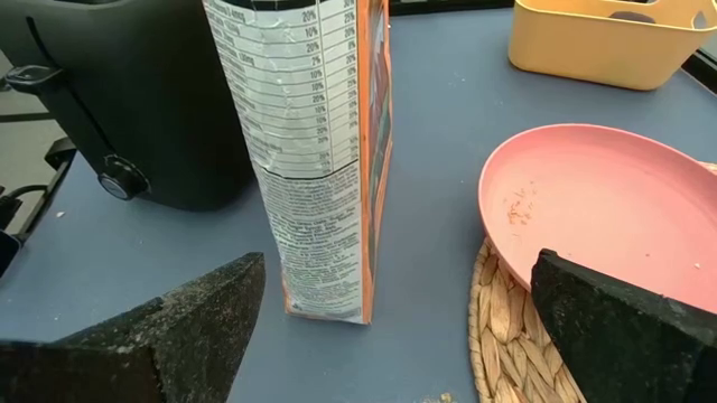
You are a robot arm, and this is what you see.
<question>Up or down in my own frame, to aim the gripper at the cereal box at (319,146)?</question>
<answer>up</answer>
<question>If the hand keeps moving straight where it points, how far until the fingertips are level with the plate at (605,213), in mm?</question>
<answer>170</answer>
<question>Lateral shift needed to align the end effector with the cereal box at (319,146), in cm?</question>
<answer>2.3 to the left</answer>
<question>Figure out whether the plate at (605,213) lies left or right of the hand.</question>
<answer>right</answer>
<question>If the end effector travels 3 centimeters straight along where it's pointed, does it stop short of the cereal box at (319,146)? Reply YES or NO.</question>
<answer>NO.</answer>
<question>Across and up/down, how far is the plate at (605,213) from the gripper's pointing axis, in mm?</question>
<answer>186 to the right / 52 down</answer>
